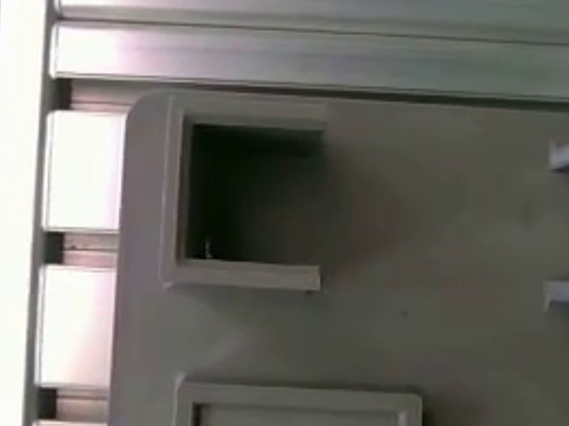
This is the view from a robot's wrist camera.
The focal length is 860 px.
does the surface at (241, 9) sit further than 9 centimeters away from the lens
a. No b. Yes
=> b
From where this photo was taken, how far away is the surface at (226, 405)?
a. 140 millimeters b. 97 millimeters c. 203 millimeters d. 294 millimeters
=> c
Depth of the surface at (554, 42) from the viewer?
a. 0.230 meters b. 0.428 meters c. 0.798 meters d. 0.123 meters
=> a
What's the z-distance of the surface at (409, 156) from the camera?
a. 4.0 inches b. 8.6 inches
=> b
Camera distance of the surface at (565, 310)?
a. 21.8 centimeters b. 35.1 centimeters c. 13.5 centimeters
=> a
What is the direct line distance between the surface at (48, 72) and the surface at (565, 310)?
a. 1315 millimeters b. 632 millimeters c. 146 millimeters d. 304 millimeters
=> c
